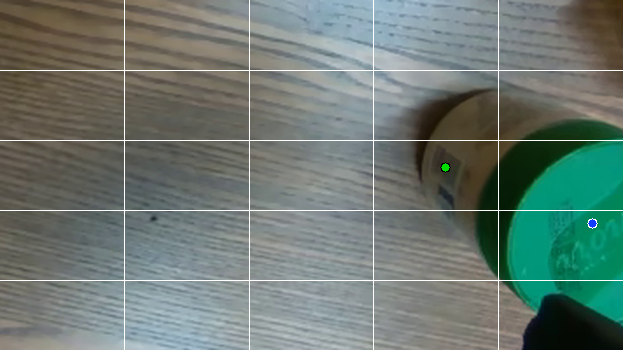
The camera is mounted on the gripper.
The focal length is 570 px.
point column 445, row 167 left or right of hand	right
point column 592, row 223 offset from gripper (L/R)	right by 10.8 cm
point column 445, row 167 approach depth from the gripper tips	12.5 cm
